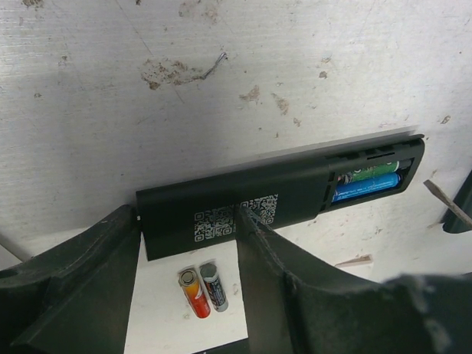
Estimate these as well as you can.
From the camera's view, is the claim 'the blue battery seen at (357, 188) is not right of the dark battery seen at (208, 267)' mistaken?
yes

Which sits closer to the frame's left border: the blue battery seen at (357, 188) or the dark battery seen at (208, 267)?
the dark battery

